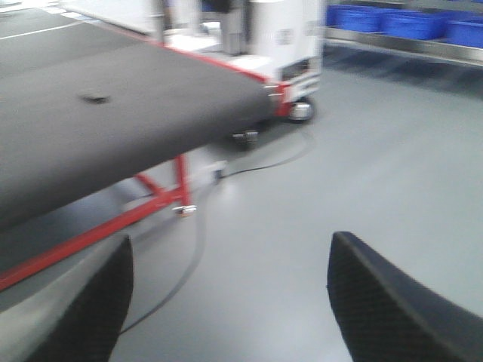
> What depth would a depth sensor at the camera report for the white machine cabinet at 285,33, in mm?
2179
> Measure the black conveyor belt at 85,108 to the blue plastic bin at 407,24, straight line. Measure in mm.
2862
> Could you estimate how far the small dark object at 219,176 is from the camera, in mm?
2007
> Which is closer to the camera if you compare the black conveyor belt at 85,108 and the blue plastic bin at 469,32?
black conveyor belt
